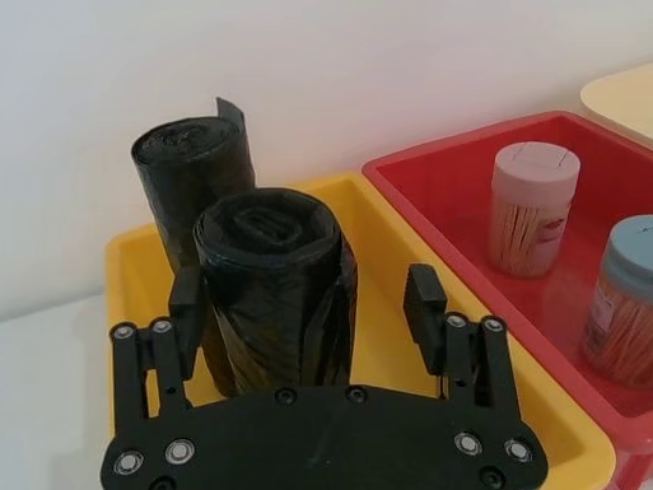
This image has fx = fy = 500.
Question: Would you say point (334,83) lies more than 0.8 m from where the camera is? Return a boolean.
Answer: false

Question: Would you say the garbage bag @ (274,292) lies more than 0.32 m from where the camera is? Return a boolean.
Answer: false

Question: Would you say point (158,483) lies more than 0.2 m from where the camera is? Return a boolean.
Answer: false

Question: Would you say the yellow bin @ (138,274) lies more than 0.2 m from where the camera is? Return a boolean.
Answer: true

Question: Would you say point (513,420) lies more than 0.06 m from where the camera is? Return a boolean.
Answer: true

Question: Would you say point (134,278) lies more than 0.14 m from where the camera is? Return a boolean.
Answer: true

